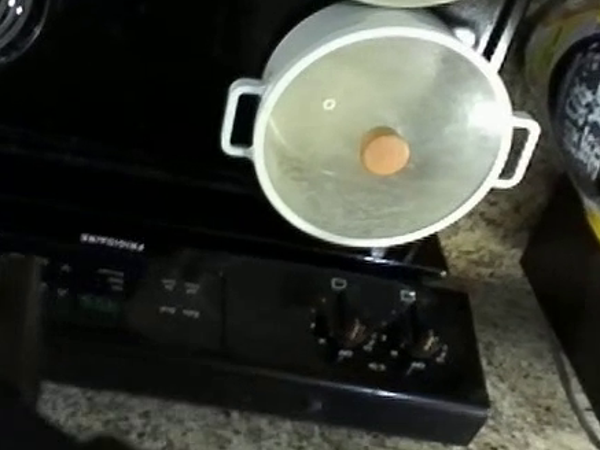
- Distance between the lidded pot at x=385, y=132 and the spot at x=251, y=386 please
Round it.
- approx. 0.27 metres
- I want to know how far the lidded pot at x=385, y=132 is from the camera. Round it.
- approx. 0.98 metres
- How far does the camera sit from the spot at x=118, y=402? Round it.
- approx. 0.96 metres
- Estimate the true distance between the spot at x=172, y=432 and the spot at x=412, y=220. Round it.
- approx. 0.32 metres
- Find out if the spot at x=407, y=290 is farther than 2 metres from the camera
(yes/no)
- no
